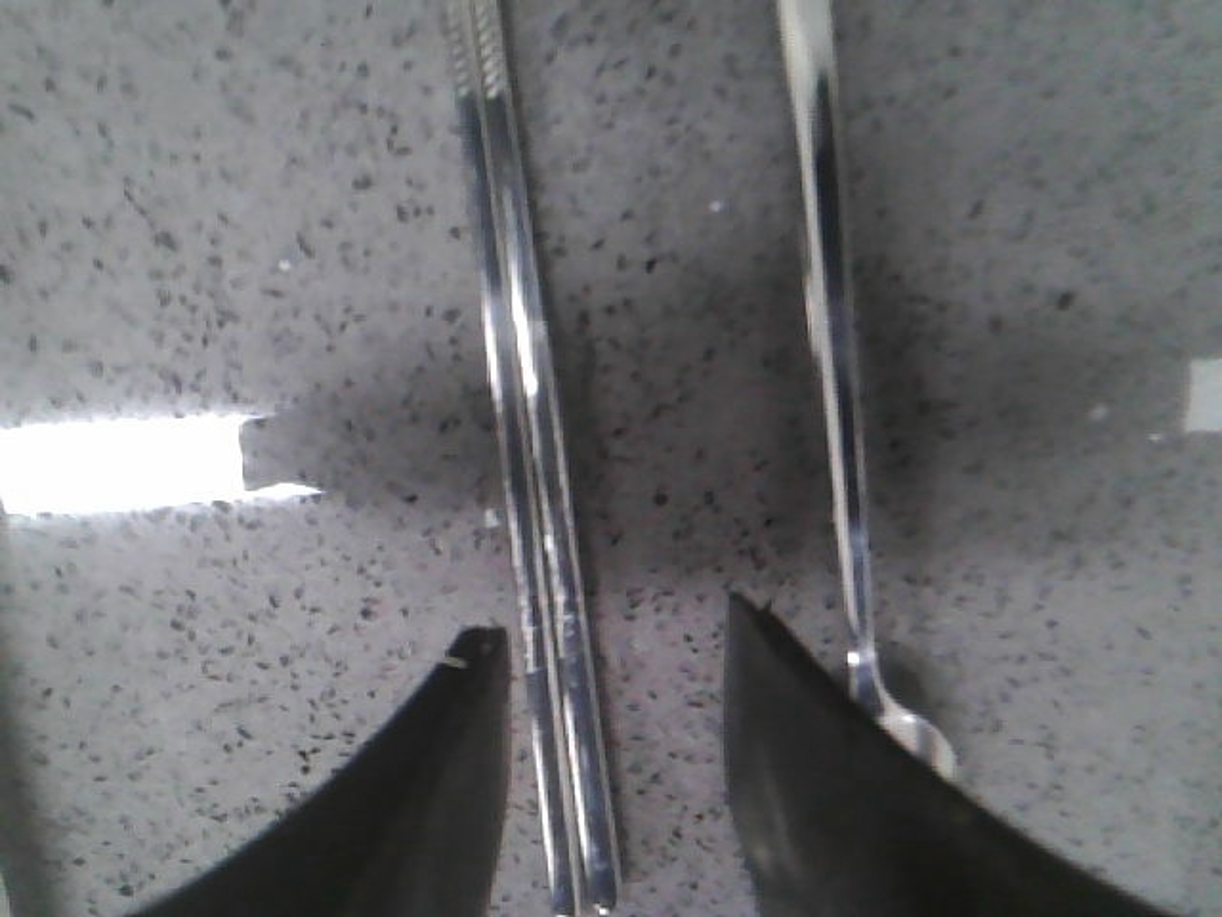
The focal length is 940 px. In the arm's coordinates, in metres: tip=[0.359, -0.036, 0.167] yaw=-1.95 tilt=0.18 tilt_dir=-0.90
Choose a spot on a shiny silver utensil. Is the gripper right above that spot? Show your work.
Shiny silver utensil: pixel (569, 759)
Where the gripper would land: (598, 555)
Error right in the image ≈ -0.007 m
Error up in the image ≈ -0.040 m
Image right, in the arm's axes = (cos(yaw), sin(yaw)) = (cos(-1.95), sin(-1.95)) = (-0.370, -0.929)
Image up, in the arm's axes = (-sin(yaw), cos(yaw)) = (0.929, -0.370)
Move = error right × image right + error up × image up = -0.007 × (-0.370, -0.929) + (-0.040) × (0.929, -0.370) = (-0.035, 0.021) m
Goal = tip + move = (0.359, -0.036) + (-0.035, 0.021) = (0.324, -0.015) m
Length of the move = √((-0.035)² + 0.021²) = 0.041 m
Lined up (within 0.02 m)? 0.041 ≥ 0.02, so no
